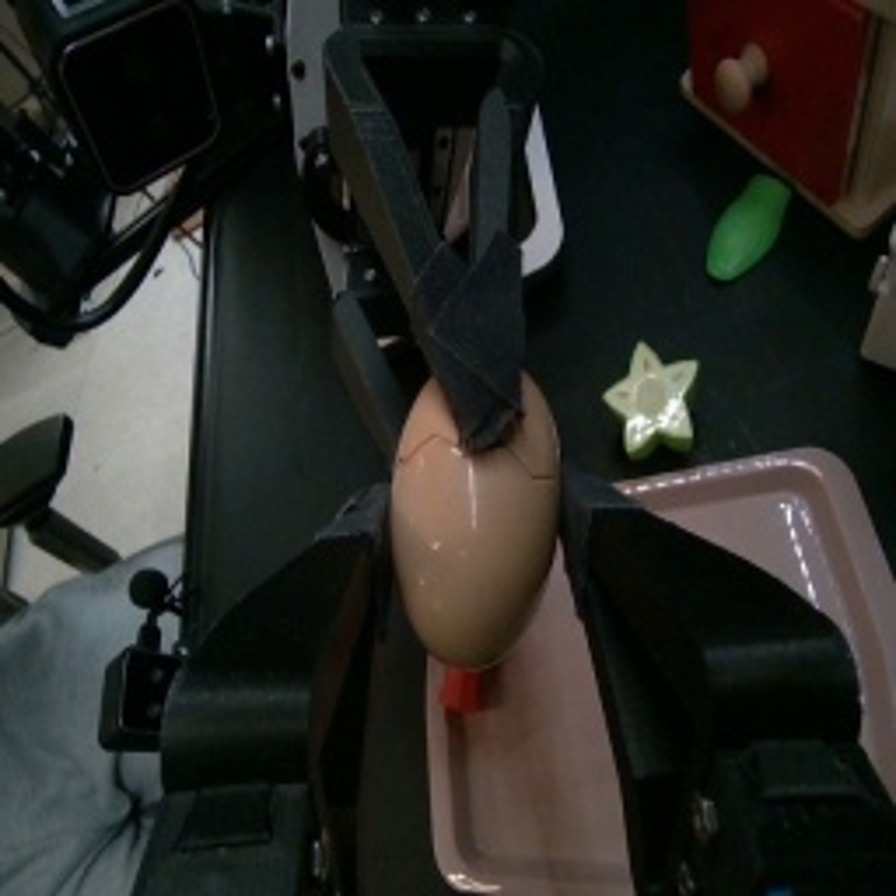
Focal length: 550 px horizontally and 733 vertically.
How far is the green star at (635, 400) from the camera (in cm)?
26.8
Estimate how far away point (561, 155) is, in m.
0.42
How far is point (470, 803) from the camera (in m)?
0.28
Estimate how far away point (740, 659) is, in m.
0.07
